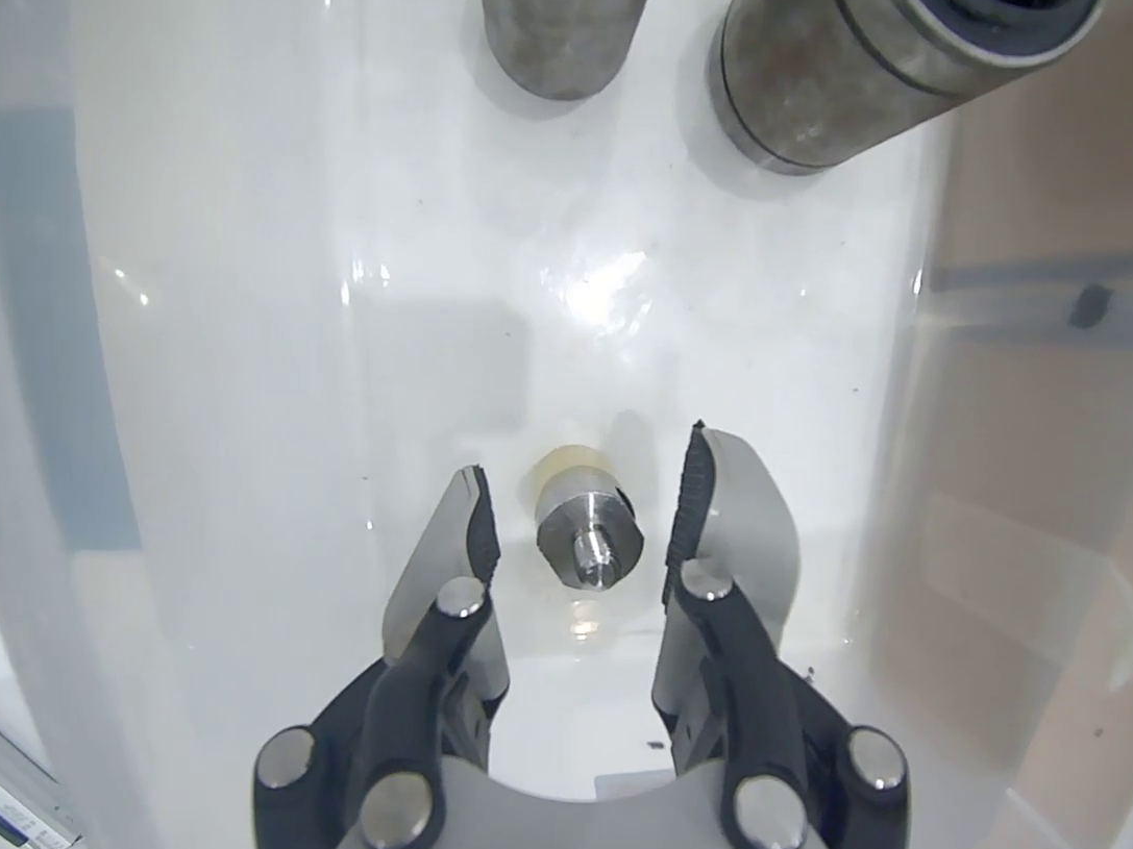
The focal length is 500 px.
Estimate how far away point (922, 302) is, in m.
0.149
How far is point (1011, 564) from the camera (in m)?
0.124
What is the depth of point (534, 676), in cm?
17.8
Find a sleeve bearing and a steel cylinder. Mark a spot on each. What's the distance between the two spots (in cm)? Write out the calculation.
Sleeve bearing: at (894, 44), depth ~ 7.4 cm
Steel cylinder: at (561, 14), depth ~ 8.8 cm
Gap in the image plane ~ 5.7 cm
Depth gap = 8.8 - 7.4 = 1.4 cm
Total distance = sqrt(gap in the image plane**2 + depth gap**2) = sqrt(5.7**2 + 1.4**2) = 5.9 cm
